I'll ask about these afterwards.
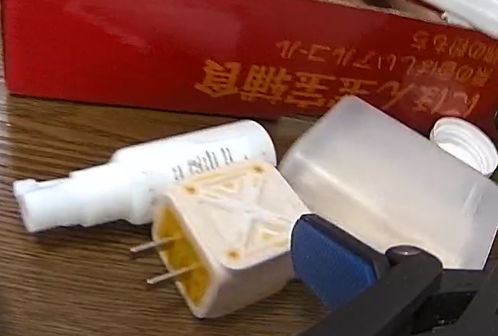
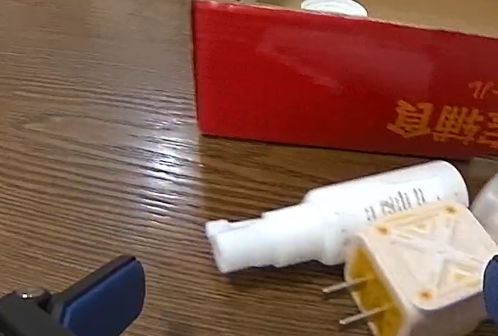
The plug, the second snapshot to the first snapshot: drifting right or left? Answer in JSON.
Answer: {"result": "left"}
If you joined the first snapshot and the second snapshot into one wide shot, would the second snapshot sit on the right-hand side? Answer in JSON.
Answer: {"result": "no"}
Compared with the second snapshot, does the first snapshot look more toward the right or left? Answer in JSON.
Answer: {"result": "right"}
